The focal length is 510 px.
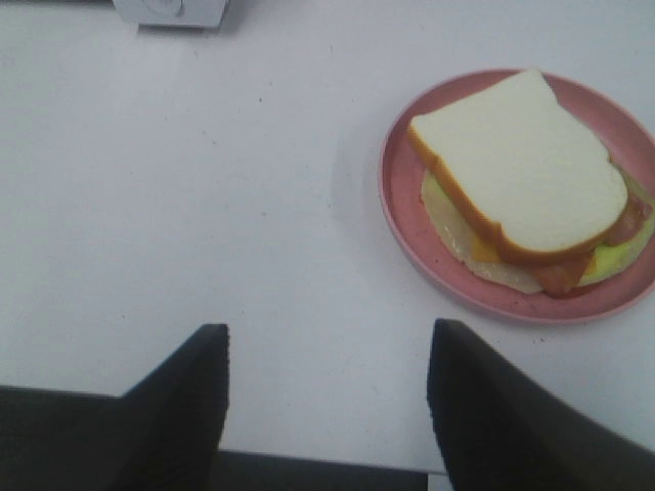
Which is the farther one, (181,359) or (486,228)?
(486,228)

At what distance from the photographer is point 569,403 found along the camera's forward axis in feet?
1.049

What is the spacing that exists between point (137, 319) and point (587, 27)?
462mm

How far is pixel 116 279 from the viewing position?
14.54 inches

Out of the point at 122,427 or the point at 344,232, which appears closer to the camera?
the point at 122,427

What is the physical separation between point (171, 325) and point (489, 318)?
21.6 cm

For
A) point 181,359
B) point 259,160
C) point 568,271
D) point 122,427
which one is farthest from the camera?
point 259,160

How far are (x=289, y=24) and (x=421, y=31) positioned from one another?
125mm

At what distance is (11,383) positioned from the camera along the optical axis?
1.104ft

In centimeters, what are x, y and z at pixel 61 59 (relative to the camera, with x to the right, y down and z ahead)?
(-24.5, -15.4, 47.6)

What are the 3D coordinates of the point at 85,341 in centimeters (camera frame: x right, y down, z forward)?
(-16.3, 7.7, 34.8)

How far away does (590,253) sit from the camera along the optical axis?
32.2cm

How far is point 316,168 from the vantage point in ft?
1.348

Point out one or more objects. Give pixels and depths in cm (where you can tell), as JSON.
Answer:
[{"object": "microwave", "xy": [169, 11]}, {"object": "sandwich", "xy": [517, 165], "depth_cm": 33.4}, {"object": "plate", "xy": [389, 195], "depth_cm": 37.5}]

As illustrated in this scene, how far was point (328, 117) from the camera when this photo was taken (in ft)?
1.427

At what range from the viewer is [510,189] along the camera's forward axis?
0.327 m

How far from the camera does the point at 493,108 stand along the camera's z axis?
0.357 meters

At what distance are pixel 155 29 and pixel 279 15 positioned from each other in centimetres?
11.9
